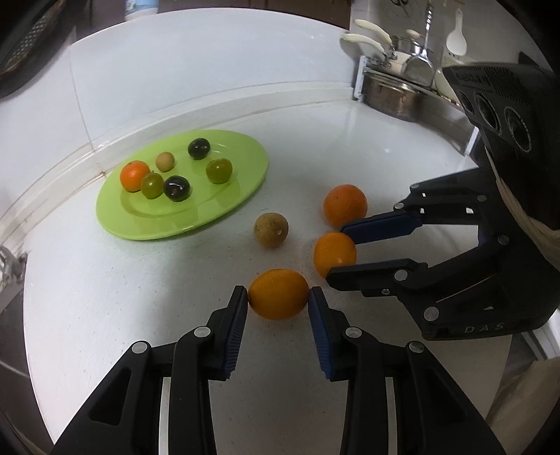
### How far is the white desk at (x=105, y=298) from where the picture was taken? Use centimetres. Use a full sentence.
From the lens, the white desk at (x=105, y=298) is about 13.8 cm away.

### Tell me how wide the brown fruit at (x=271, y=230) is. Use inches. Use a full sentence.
Edge to edge, the brown fruit at (x=271, y=230) spans 1.1 in.

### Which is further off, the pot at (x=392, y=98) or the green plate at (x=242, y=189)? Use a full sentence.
Comparing the green plate at (x=242, y=189) and the pot at (x=392, y=98), the more distant object is the pot.

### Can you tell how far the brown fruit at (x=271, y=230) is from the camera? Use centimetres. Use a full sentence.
The depth of the brown fruit at (x=271, y=230) is 16.4 cm.

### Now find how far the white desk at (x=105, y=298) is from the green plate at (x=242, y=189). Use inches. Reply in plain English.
Straight-line distance, the green plate at (x=242, y=189) to the white desk at (x=105, y=298): 6.5 in.

